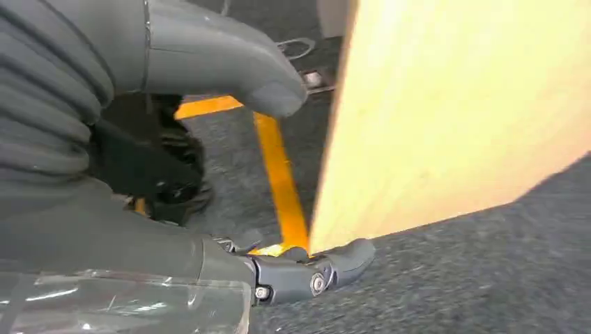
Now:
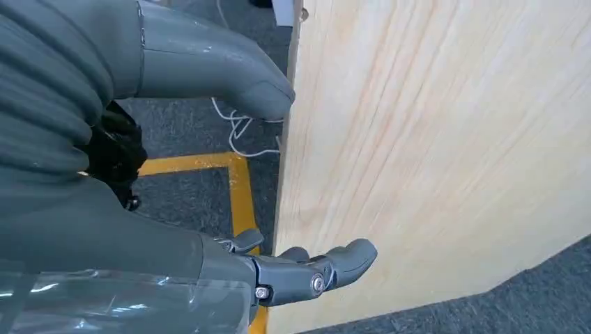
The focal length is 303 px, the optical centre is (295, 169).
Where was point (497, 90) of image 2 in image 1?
out of view
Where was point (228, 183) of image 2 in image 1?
[254, 122]
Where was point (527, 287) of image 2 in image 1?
[552, 193]
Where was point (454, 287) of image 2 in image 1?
[484, 194]
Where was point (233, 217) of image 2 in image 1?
[263, 152]
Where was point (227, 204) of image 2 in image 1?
[256, 141]
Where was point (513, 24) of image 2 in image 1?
out of view
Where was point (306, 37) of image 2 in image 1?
out of view
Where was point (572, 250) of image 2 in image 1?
out of view
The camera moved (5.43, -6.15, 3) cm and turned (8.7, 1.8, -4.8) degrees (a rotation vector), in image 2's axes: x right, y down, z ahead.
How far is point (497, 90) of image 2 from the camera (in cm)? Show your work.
In image 1: out of view, so can't triangulate
Estimated depth ≈ 21.6 cm
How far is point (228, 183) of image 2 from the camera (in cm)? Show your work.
In image 1: (254, 122)
Lens distortion: small
Without the rotation = (254, 122) rotated by (-8.7, -1.8, 4.8) degrees = (247, 165)
Parallax in x = 247 - 228 = 19 px
Pixels from centre = 247 - 295 = -48 px
Depth = (focal length * move right - pixels from centre * move ahead) / parallax = (303 * 5.43 - (-48) * 3) / 19 = (1645.29 - (-144)) / 19 = 1789.29 / 19 = 94.2 cm
